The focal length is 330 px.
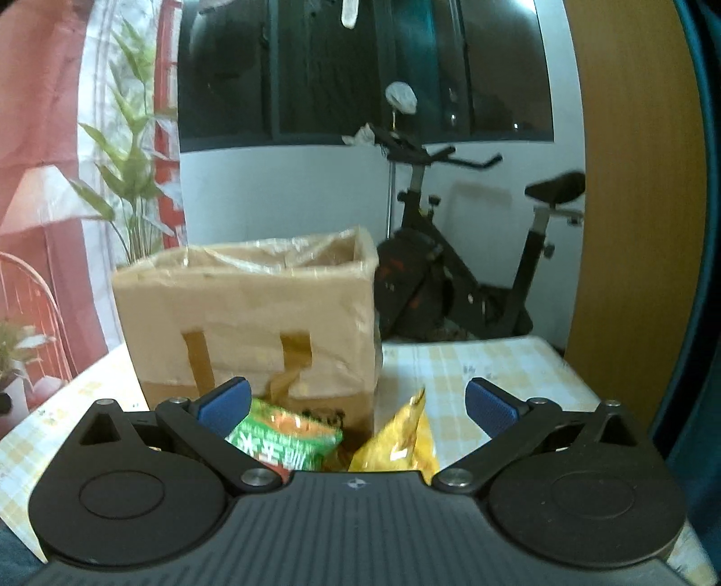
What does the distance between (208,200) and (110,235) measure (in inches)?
24.11

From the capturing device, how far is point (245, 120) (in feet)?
4.532

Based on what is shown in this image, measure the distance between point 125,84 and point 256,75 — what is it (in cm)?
94.5

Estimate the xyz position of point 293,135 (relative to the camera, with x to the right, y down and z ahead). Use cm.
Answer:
(-31.1, -79.8, 150.3)

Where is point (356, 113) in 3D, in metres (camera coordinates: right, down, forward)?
(-0.001, -1.048, 1.721)

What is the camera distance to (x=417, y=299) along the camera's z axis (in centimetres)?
152.5

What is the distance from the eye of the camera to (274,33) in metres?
1.260

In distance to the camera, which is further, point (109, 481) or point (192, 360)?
point (192, 360)

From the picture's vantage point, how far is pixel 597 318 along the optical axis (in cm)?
63.9

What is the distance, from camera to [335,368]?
0.326m

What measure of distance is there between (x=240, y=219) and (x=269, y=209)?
5.62 inches

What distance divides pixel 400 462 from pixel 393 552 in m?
0.201

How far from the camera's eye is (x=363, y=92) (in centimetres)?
172.1

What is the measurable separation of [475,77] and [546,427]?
1847 millimetres

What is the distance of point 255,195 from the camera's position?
1.345 metres

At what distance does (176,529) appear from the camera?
0.123 ft

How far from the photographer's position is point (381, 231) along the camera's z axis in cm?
184.9

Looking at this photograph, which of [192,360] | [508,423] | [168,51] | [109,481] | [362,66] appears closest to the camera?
[109,481]

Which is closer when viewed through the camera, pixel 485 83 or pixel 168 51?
pixel 168 51

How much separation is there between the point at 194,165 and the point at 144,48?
0.565 m

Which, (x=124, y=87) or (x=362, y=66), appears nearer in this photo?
(x=124, y=87)

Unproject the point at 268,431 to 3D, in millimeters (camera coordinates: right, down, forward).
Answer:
(-71, 108, 250)

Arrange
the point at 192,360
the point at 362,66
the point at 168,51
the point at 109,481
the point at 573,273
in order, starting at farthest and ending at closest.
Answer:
the point at 362,66, the point at 573,273, the point at 168,51, the point at 192,360, the point at 109,481
